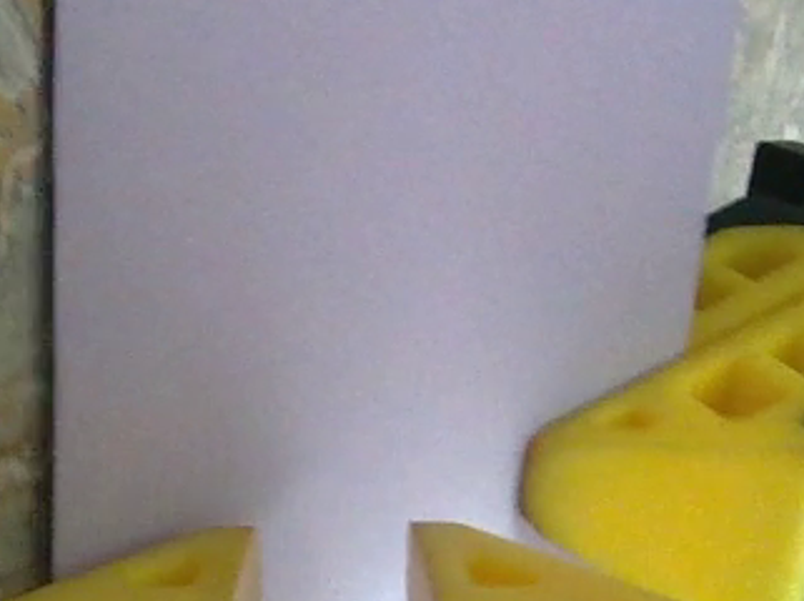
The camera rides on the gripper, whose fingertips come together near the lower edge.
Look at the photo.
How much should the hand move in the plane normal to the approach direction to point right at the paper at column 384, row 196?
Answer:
right: 0.2 inches, then up: 1.2 inches
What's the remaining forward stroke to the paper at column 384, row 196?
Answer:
0.8 inches
